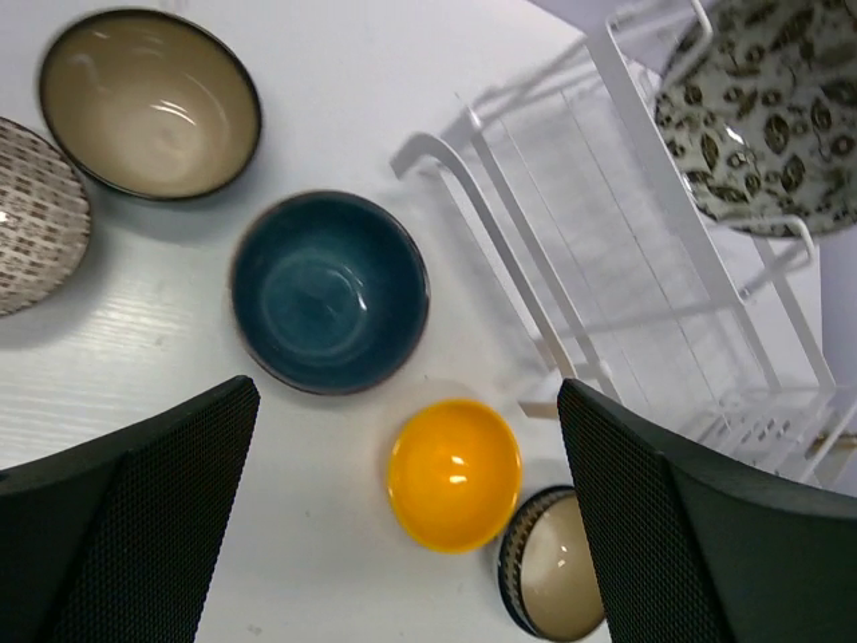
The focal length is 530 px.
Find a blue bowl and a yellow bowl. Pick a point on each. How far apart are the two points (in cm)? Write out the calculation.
Blue bowl: pixel (328, 284), depth ≈ 41.2 cm
Yellow bowl: pixel (453, 474), depth ≈ 42.7 cm
Offset across the image ≈ 18.2 cm
Depth offset = 42.7 - 41.2 = 1.5 cm
Distance = √(offset across the image² + depth offset²) = √(18.2² + 1.5²) = 18.3 cm
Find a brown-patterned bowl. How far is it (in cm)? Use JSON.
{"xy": [46, 221], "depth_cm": 32.5}
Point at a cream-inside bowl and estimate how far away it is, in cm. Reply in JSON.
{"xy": [150, 103], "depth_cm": 35.9}
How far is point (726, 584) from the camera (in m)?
0.066
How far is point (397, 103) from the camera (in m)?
0.468
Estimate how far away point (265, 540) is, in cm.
37.5
